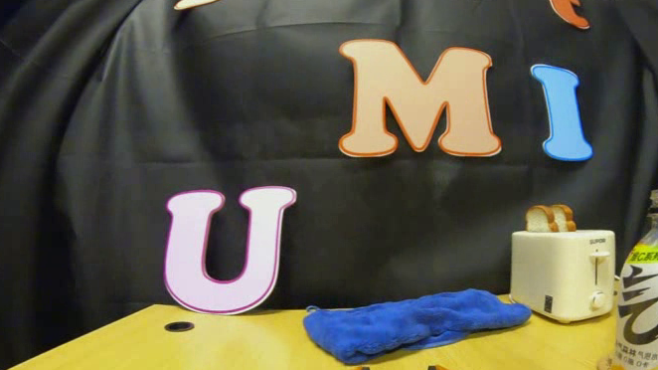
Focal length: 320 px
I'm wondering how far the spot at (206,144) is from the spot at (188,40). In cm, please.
Roughly 36.3 centimeters

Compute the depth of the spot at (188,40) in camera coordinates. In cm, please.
Roughly 71.6 centimeters

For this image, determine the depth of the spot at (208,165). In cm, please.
Roughly 66.0 centimeters

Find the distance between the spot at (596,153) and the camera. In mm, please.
Roughly 586 millimeters

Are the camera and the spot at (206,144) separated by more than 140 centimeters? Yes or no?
No

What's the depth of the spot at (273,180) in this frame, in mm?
Roughly 654 millimeters

